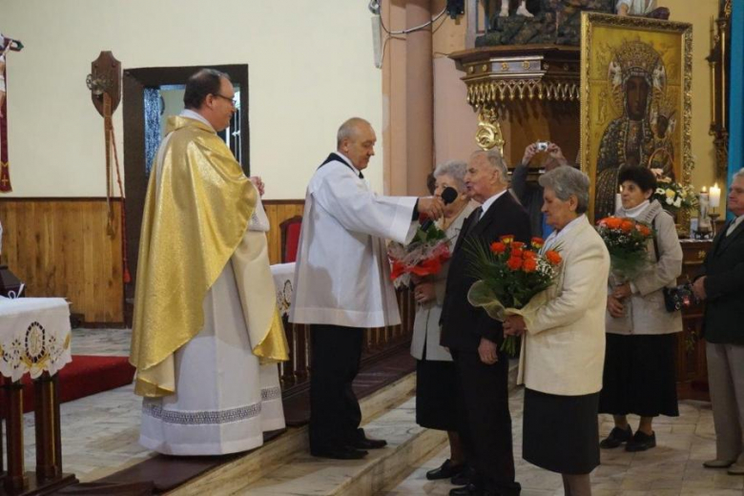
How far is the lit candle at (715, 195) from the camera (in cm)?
754.7
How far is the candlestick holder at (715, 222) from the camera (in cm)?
774.0
